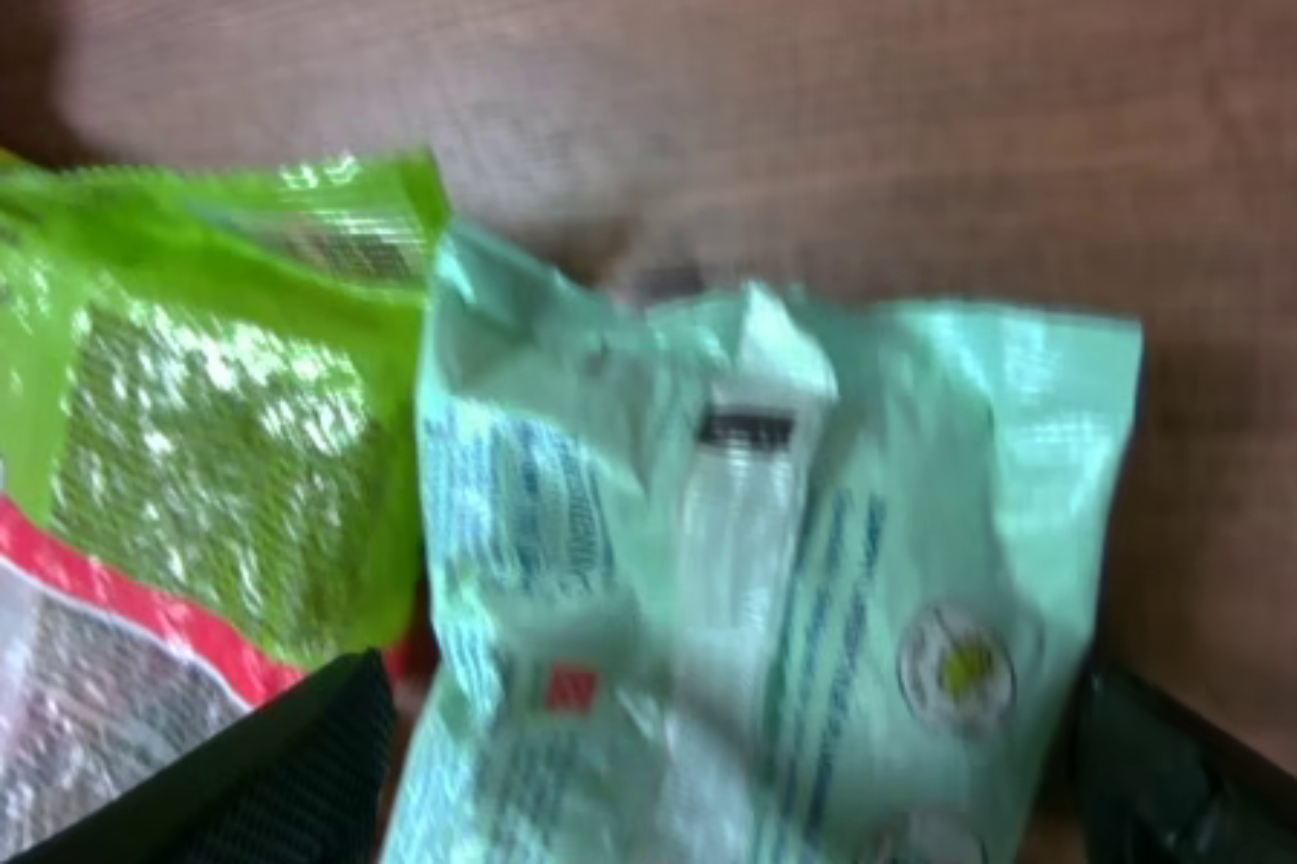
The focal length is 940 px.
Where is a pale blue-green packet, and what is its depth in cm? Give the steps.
Position in the image: (769, 489)
Endpoints: (428, 553), (1086, 649)
Span in the image = sqrt((1086 - 428)**2 + (649 - 553)**2) = 665 px
Physical span ~ 7.3 cm
Depth = focal length * physical span / span in the image = 940 * 7.3 / 665 = 10.3 cm
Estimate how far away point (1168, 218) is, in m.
0.103
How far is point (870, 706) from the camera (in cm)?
9.1
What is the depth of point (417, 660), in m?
0.145
